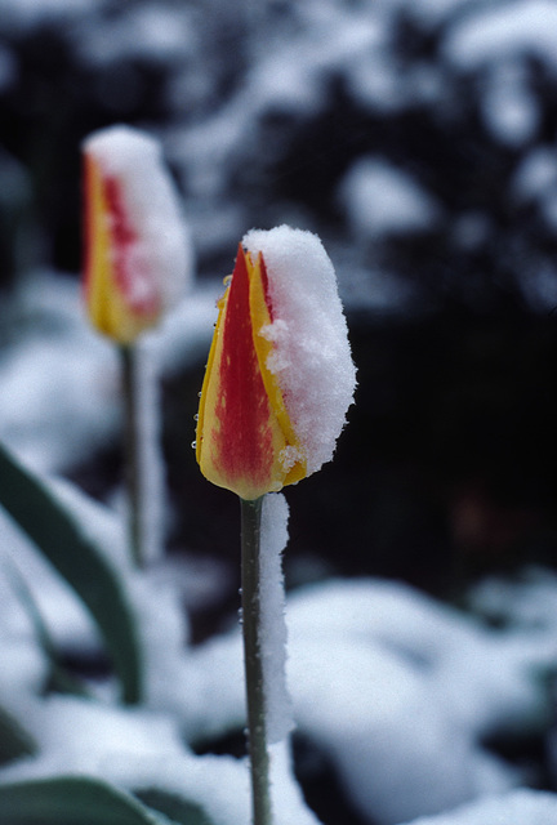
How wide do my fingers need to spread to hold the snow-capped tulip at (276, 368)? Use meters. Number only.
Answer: 0.030
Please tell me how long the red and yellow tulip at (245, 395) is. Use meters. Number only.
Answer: 0.052
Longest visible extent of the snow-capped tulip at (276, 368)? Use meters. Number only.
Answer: 0.055
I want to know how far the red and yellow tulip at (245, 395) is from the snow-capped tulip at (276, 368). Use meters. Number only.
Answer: 0.009
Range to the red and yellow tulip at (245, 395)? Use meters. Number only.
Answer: 0.268
